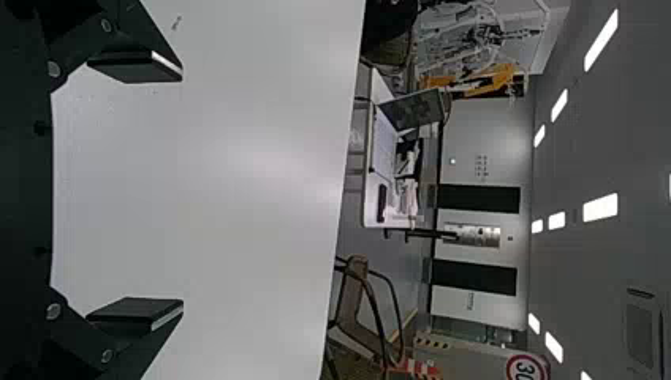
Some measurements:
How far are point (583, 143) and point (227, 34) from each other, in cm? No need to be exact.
It comes to 637 cm.
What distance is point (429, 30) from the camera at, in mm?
Point (429, 30) sits about 4710 mm away.
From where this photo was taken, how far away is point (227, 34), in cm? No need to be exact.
Somewhere near 37 cm.
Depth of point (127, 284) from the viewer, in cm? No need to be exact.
It's roughly 27 cm from the lens.
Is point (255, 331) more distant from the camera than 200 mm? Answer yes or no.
yes
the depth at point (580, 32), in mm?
Point (580, 32) sits about 5814 mm away.
